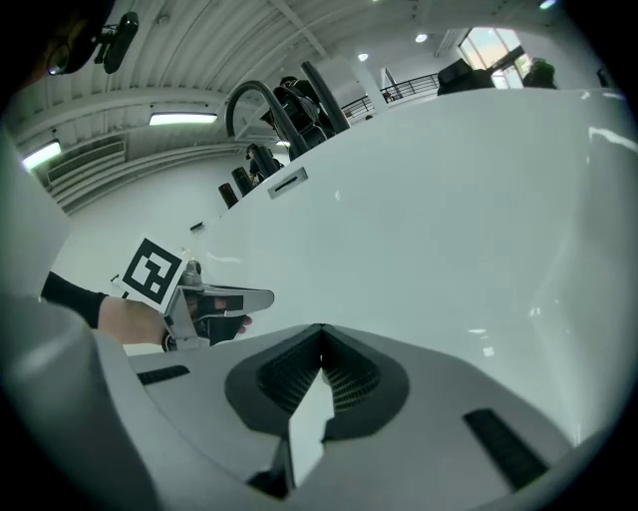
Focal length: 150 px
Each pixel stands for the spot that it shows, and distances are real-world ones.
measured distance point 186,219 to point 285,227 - 3244 millimeters
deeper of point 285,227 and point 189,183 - point 189,183
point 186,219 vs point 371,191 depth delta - 2076 millimeters
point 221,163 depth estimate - 3039 millimeters
